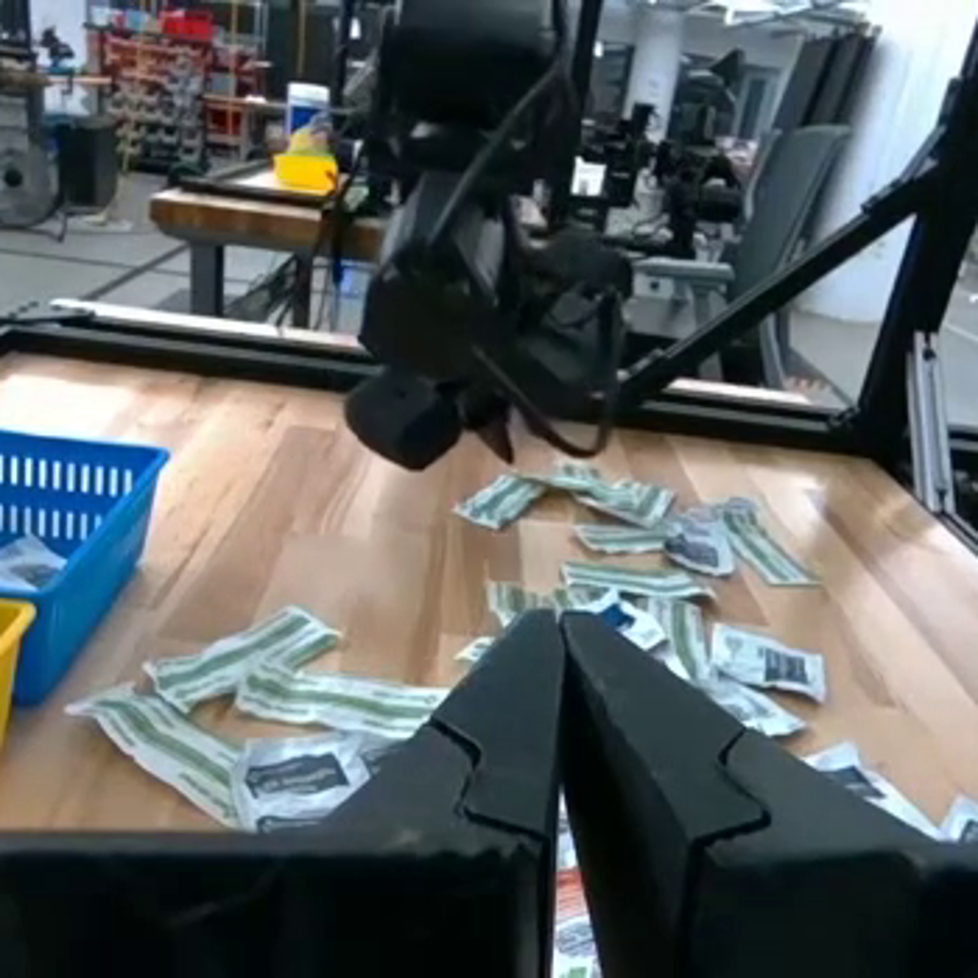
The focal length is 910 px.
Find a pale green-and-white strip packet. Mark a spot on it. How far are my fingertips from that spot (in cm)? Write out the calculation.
Where the fingertips would meet: at (559, 670), depth ≈ 11.0 cm
Pale green-and-white strip packet: at (292, 638), depth ≈ 41.6 cm
Ahead = object depth - fingertip depth = 41.6 - 11.0 = 30.6 cm
Right of the fingertips ≈ -9.4 cm
Down from the fingertips ≈ 3.9 cm
Distance = √(ahead² + right² + down²) = √(30.6² + (-9.4)² + 3.9²) = 32.2 cm
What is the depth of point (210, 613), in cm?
42.8
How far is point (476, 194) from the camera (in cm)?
39.7
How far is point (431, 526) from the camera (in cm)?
54.2
